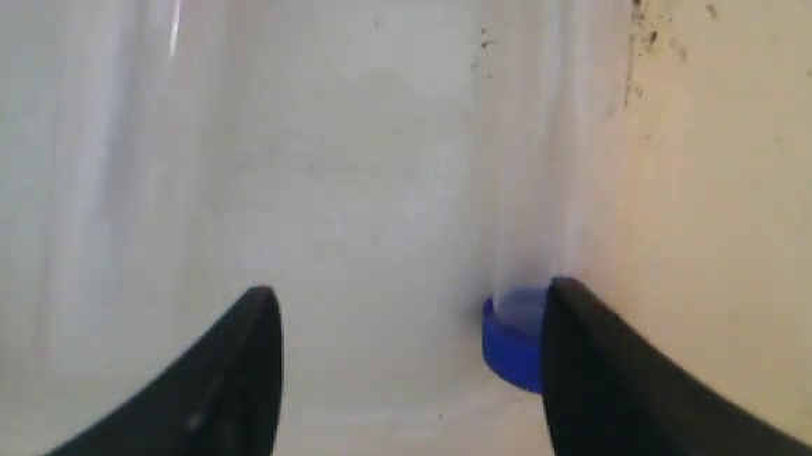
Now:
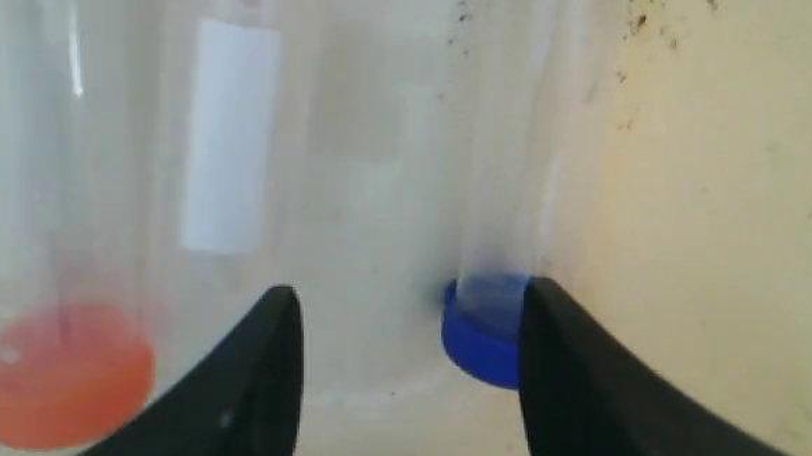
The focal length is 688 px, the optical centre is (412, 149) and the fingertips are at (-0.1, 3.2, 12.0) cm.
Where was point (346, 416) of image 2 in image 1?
[393, 435]
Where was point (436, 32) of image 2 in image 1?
[460, 62]
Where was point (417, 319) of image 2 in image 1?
[458, 336]
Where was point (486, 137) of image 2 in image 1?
[512, 156]
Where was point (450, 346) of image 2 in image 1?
[490, 359]
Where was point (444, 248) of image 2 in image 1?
[480, 266]
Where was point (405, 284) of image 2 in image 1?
[444, 302]
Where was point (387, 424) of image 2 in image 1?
[430, 444]
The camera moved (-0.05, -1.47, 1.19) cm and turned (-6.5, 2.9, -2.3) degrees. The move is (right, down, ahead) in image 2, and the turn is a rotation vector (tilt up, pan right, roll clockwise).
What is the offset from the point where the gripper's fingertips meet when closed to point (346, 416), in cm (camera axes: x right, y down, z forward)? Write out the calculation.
Same point in image 1: (393, 435)
Lens distortion: small
Corrected for the turn = (393, 435) rotated by (6.5, -2.9, 2.3) degrees = (350, 346)
Shift in y = 346 - 416 = -70 px
Pixels from centre = 346 - 149 = 197 px
Depth = (focal length × move down - pixels from centre × move ahead) / shift = (688 × (-1.47) - 197 × 1.19) / (-70) = (-1011.36 - 234.43) / (-70) = -1245.79 / (-70) = 17.8 cm
Right of the camera = (x - centre x) × depth / focal length = (346 - 412) × 17.8 / 688 = -1.7 cm
Down from the camera = (y - centre y) × depth / focal length = (416 - 149) × 17.8 / 688 = 6.9 cm
From the fingertips = (right, down, depth) - fingertips = (-1.7, 6.9, 17.8) - (-0.1, 3.2, 12.0) = (-1.6, 3.7, 5.8) cm
If I closed now, would that point be between the fingertips? no
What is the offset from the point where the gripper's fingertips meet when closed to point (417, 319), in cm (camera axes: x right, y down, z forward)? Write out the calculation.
Same point in image 1: (458, 336)
Lens distortion: small
Corrected for the turn = (458, 336) rotated by (6.5, -2.9, 2.3) degrees = (417, 255)
Shift in y = 255 - 319 = -64 px
Pixels from centre = 255 - 149 = 106 px
Depth = (focal length × move down - pixels from centre × move ahead) / shift = (688 × (-1.47) - 106 × 1.19) / (-64) = (-1011.36 - 126.14) / (-64) = -1137.5 / (-64) = 17.8 cm
Right of the camera = (x - centre x) × depth / focal length = (417 - 412) × 17.8 / 688 = 0.1 cm
Down from the camera = (y - centre y) × depth / focal length = (319 - 149) × 17.8 / 688 = 4.4 cm
From the fingertips = (right, down, depth) - fingertips = (0.1, 4.4, 17.8) - (-0.1, 3.2, 12.0) = (0.2, 1.2, 5.8) cm
If I closed now, would that point be between the fingertips? no
